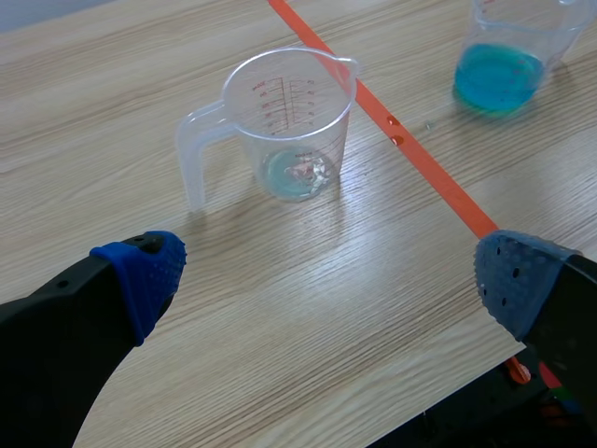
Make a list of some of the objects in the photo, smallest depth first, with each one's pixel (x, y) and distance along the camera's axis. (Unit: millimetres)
clear plastic measuring cup: [510, 47]; 292 mm
orange tape strip: [462, 203]; 299 mm
clear plastic measuring cup: [288, 108]; 310 mm

